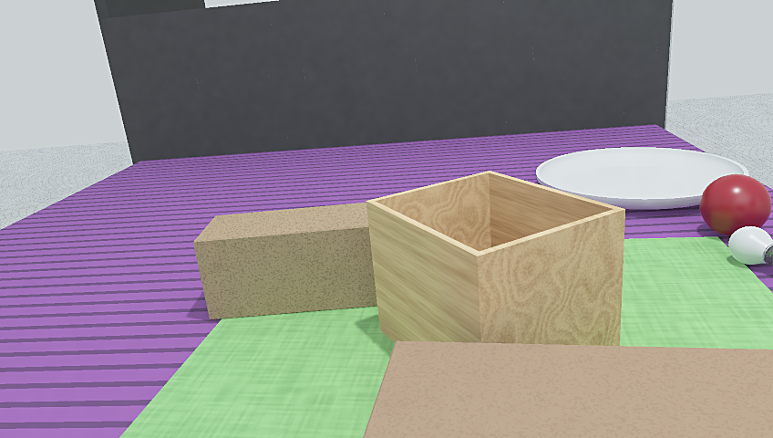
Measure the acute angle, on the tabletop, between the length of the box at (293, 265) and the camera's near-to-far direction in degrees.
88
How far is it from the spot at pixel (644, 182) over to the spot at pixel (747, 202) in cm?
15.3
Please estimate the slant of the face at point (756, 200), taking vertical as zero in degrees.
26
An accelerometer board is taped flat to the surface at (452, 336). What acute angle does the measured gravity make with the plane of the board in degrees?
0
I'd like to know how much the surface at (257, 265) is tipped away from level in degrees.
90
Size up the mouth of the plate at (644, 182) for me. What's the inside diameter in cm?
16.7
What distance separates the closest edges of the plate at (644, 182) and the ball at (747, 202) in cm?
2.1
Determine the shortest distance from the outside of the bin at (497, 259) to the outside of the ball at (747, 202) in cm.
15.9
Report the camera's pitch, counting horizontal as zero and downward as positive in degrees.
19
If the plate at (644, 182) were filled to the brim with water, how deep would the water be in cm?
1.4
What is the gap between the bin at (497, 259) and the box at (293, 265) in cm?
0.6
